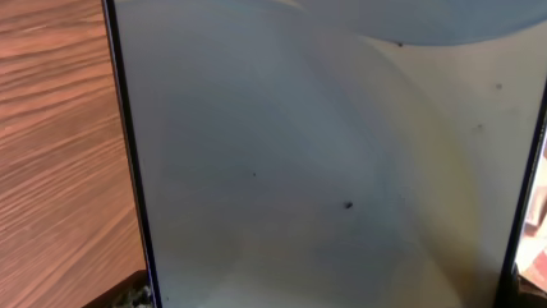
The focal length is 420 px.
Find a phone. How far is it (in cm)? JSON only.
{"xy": [339, 41], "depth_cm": 7.1}
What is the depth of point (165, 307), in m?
0.092
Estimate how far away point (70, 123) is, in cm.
24.5
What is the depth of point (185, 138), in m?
0.078
